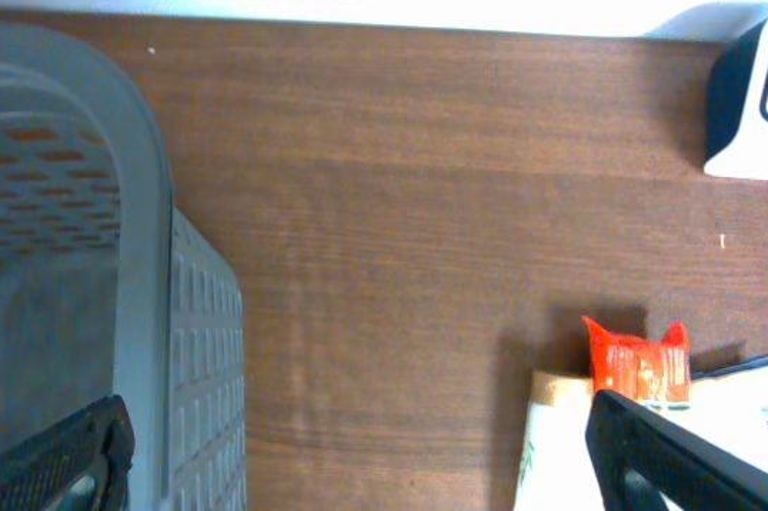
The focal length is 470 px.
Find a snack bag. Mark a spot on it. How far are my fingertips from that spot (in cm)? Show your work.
Where the fingertips would meet: pixel (357, 419), depth ~ 9.5 cm
Snack bag: pixel (638, 366), depth ~ 37.2 cm
Ahead = object depth - fingertip depth = 37.2 - 9.5 = 27.7 cm
Right of the fingertips ~ 22.4 cm
Down from the fingertips ~ 5.6 cm
Distance = sqrt(ahead**2 + right**2 + down**2) = sqrt(27.7**2 + 22.4**2 + 5.6**2) = 36.1 cm
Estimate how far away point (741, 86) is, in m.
0.394
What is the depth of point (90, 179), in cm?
27.8
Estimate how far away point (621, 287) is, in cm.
43.0
